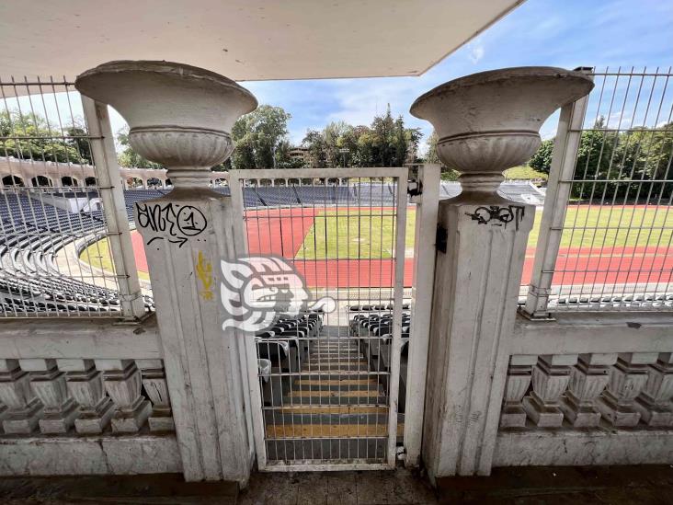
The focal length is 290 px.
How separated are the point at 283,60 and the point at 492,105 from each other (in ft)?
11.9

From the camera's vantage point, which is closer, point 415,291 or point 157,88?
point 157,88

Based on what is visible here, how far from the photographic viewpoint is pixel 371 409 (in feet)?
9.34

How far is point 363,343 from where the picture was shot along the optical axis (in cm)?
466

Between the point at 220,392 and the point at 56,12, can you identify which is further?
the point at 56,12

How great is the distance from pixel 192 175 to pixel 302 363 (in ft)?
9.63

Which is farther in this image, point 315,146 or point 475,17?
point 315,146

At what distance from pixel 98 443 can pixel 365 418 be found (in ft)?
6.52

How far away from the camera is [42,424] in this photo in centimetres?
196

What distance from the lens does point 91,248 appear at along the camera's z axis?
3.45 metres

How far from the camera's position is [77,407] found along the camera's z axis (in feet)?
6.81

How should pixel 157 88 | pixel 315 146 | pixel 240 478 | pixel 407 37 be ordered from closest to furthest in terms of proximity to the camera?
pixel 157 88 → pixel 240 478 → pixel 407 37 → pixel 315 146

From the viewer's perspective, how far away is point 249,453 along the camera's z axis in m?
2.04

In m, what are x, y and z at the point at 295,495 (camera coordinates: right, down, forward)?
(-0.27, 1.62, 1.95)

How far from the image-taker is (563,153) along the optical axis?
1.65 metres

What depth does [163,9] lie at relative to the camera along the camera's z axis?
8.44 feet

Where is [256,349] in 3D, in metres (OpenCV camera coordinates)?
(-0.56, 0.68, 2.06)

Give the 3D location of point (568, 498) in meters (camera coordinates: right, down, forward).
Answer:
(1.46, 1.55, 1.84)

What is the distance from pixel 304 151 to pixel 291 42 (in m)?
39.8

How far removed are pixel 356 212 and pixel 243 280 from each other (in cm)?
84

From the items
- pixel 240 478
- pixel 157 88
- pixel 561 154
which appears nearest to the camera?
pixel 157 88

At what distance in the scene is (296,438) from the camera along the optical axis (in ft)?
7.09

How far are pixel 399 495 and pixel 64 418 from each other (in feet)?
7.60
